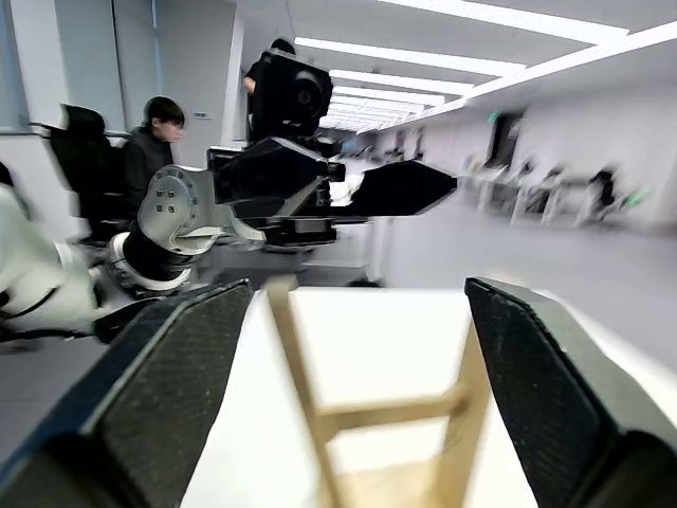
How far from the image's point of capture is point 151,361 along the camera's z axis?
0.189 feet

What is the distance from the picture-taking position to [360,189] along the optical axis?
0.191 meters

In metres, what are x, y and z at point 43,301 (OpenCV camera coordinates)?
(-0.237, 0.024, 0.247)

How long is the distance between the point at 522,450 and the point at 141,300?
1.086 feet

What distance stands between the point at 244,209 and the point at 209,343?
0.113 meters

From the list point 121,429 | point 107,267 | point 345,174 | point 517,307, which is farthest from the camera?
point 107,267

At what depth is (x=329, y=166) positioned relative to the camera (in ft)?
0.629

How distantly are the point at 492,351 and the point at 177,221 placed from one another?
0.251 metres

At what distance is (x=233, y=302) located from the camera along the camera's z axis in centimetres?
8.9

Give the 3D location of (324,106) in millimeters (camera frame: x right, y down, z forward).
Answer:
(-16, -100, 196)

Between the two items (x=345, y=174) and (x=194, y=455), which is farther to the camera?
(x=345, y=174)

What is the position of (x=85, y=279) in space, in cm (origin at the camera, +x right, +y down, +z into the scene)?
(-23.0, 0.9, 27.8)

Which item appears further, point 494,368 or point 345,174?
point 345,174

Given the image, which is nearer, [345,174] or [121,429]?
[121,429]

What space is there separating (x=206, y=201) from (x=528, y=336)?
24.4 centimetres

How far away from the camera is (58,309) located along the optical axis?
0.260 metres

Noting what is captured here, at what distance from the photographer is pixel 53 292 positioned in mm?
252

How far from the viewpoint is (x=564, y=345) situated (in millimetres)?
59

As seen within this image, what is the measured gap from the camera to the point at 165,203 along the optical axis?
249 mm

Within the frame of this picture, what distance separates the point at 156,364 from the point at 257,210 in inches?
4.94

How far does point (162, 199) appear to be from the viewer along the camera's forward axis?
0.248 m

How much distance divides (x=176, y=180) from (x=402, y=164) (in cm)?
17.5

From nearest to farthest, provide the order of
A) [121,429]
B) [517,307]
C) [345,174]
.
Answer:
1. [121,429]
2. [517,307]
3. [345,174]
